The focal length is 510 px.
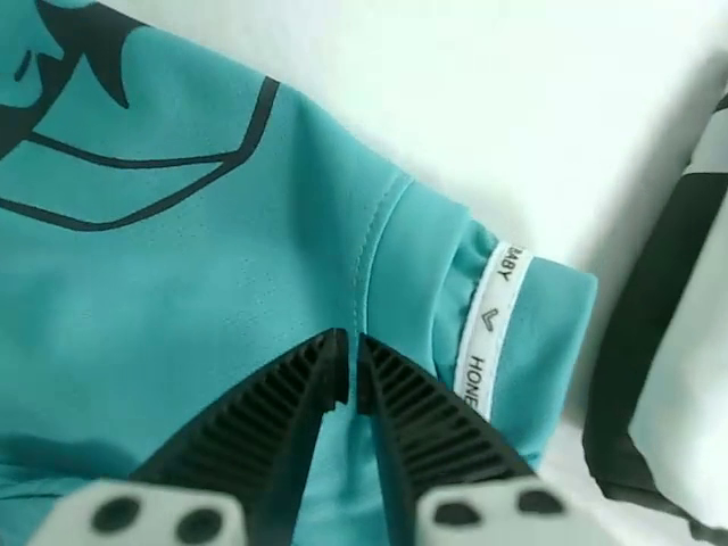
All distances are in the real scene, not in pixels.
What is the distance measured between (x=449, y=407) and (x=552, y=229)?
0.289ft

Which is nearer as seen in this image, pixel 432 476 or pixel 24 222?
pixel 432 476

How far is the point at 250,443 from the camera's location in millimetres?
91

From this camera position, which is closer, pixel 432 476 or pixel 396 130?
pixel 432 476

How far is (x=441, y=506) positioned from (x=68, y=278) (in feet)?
0.406

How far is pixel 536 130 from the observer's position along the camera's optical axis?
162 millimetres

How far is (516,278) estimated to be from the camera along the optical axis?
0.145 metres

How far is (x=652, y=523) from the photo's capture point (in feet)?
0.596

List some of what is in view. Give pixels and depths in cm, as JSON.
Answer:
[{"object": "white neck label", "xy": [490, 330], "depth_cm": 14.5}]

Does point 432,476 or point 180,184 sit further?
point 180,184

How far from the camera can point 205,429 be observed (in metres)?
0.093

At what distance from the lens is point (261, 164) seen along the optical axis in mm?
149

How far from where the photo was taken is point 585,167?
0.165 metres

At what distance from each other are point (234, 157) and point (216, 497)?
0.100 metres

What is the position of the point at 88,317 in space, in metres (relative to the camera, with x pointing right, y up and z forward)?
(-0.081, -0.013, 0.146)

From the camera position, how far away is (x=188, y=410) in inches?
5.94

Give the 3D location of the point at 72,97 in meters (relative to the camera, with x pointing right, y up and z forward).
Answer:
(-0.084, 0.049, 0.143)

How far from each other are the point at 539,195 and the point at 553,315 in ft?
0.137
